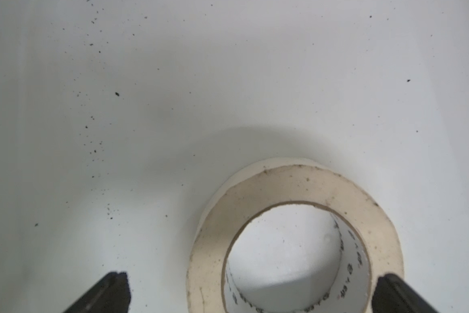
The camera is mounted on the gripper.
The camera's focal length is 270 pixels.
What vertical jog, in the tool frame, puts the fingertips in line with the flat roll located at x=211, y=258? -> down: 2.8 cm
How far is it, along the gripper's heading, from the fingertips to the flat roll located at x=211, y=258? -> roughly 3.4 cm
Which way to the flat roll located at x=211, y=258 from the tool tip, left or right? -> left
